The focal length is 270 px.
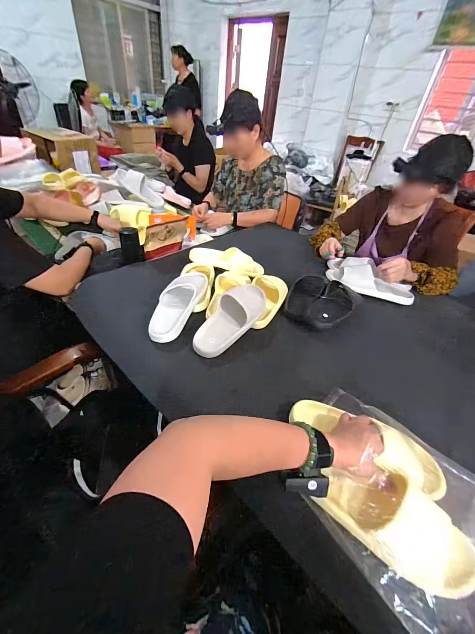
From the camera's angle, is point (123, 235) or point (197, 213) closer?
point (123, 235)

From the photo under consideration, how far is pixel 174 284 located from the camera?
0.76 m

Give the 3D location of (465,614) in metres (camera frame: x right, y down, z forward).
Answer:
(0.280, 0.366, 0.337)

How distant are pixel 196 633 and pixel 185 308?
23.46 inches

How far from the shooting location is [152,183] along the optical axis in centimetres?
142.7

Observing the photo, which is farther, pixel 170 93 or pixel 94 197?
pixel 170 93

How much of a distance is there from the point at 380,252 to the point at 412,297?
1.216 ft

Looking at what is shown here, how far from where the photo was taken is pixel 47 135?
6.460 ft

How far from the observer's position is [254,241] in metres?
1.11

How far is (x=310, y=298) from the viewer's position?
0.81 meters

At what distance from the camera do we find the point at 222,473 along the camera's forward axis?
0.30 metres

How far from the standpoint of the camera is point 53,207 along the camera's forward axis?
114.2cm

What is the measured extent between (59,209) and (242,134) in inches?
35.36

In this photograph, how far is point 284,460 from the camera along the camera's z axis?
1.144 feet

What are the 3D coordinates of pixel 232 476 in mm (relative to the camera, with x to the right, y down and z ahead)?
(-5, 178, 306)

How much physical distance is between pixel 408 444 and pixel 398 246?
0.93m

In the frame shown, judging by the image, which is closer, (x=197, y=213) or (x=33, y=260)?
(x=33, y=260)

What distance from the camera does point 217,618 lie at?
45.3cm

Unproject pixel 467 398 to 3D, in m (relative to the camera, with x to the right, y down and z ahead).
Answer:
(0.523, 0.185, 0.623)

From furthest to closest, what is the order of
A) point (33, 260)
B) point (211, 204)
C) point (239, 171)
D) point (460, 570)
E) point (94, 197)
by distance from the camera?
point (211, 204) → point (239, 171) → point (94, 197) → point (33, 260) → point (460, 570)

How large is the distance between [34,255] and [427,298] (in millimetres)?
1382

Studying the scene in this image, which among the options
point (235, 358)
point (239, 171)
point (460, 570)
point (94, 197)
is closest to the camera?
point (460, 570)

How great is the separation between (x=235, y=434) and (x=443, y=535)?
35.0 centimetres
